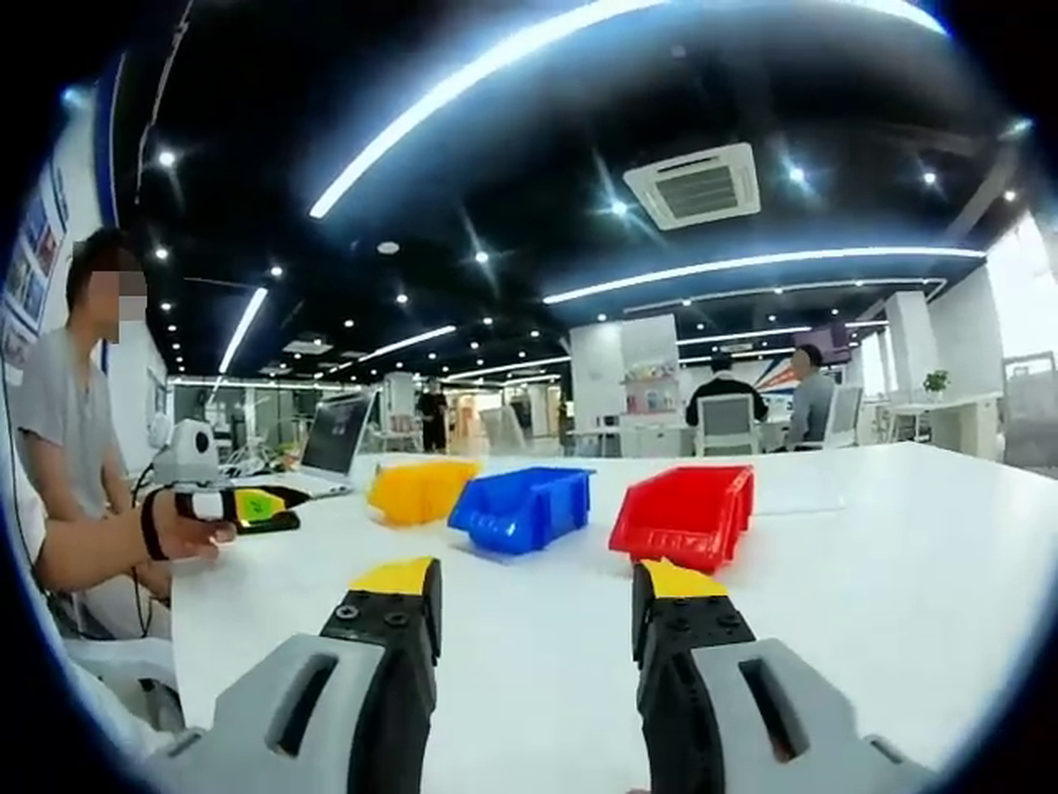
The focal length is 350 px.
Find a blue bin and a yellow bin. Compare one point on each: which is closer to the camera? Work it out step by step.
Blue bin: at (526, 508), depth: about 36.3 cm
Yellow bin: at (414, 495), depth: about 48.7 cm
Compare the depths: 36.3 < 48.7
Closer: blue bin
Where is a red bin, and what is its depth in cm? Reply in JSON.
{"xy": [685, 516], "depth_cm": 38.9}
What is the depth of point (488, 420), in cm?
259.0
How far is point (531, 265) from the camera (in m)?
3.730
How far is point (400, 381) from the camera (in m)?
5.189
